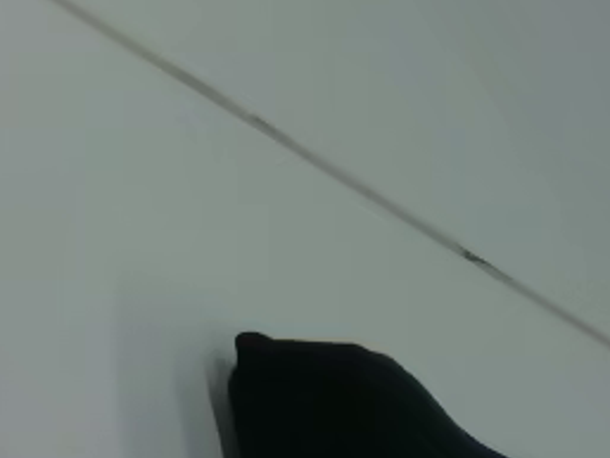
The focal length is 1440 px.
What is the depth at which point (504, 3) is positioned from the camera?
64.6 centimetres

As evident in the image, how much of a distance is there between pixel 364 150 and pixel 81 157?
145 mm

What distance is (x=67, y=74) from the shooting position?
319mm

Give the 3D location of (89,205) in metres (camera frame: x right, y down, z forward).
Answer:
(-0.045, -0.005, 0.299)

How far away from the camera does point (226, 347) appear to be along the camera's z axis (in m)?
0.317

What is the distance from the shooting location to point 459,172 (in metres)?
0.496

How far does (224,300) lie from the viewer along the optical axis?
32.6cm

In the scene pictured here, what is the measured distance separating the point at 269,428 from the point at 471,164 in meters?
0.224

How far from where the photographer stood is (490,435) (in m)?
0.408

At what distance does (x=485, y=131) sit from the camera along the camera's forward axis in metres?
0.538

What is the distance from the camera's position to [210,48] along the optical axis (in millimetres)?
384

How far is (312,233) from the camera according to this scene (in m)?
0.380

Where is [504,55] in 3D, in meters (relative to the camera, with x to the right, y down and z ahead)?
(0.082, -0.072, 0.607)

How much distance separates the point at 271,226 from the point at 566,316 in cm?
18.5

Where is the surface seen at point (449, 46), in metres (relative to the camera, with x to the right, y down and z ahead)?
(0.055, -0.069, 0.554)

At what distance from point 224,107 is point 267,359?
8.7cm
